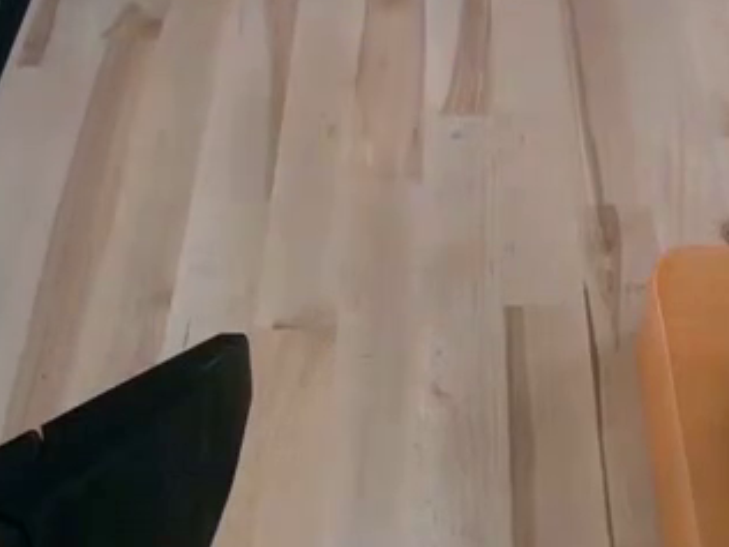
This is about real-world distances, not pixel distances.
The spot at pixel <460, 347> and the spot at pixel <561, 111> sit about 17cm from each other.
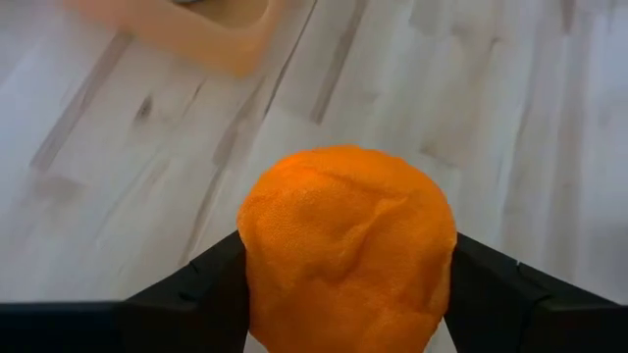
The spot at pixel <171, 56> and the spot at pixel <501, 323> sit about 27cm from each other.
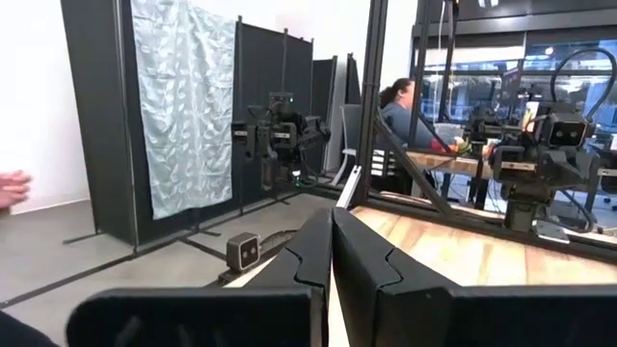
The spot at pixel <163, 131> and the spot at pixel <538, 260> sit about 227cm from each other.
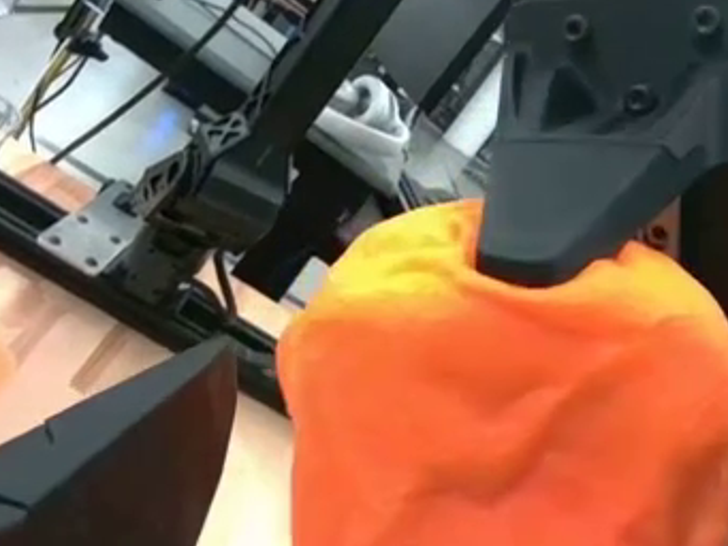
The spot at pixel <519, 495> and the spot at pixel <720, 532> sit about 3cm from each other.
